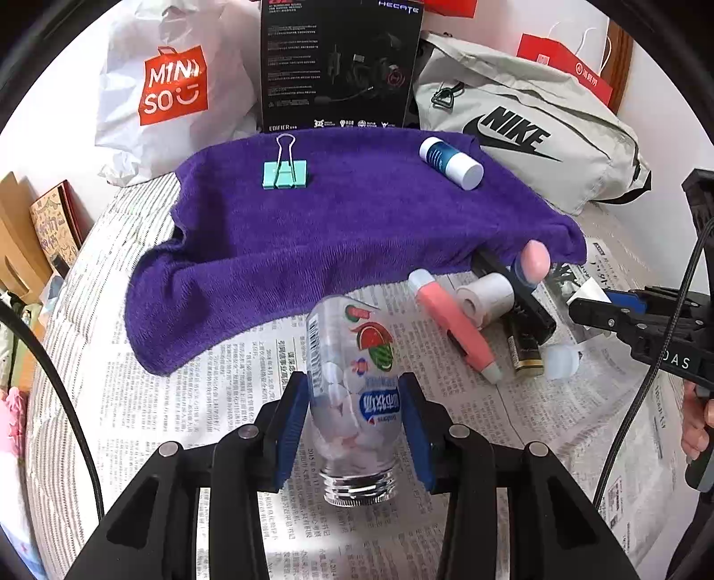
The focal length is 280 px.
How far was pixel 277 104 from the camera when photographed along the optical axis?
28.7 cm

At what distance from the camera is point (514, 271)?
0.193m

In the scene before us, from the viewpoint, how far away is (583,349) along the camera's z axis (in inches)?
6.36

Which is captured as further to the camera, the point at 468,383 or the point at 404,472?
the point at 468,383

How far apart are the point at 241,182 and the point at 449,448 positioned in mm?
274

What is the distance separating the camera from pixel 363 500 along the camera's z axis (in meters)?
0.083

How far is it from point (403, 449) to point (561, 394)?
0.386 ft

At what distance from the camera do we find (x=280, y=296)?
0.152m

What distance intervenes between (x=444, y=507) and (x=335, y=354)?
9.3 centimetres

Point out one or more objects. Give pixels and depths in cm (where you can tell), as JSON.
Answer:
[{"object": "clear candy bottle", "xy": [353, 379]}, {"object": "newspaper", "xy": [214, 401], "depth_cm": 12.7}, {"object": "Miniso bag", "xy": [173, 84]}, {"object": "white roll", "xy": [487, 299], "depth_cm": 14.7}, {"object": "pink tube", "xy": [455, 330], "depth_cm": 15.3}]

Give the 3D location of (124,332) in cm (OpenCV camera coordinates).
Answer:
(-15.8, 1.6, 14.1)

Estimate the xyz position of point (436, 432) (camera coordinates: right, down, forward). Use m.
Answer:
(0.025, 0.037, 0.073)

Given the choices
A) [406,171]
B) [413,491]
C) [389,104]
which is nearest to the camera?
[413,491]

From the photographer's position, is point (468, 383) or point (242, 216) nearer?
point (468, 383)

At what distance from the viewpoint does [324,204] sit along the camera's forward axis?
0.223 meters

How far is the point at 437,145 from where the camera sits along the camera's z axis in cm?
26.2

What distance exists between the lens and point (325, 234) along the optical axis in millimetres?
200

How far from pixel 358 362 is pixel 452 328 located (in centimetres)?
8.3
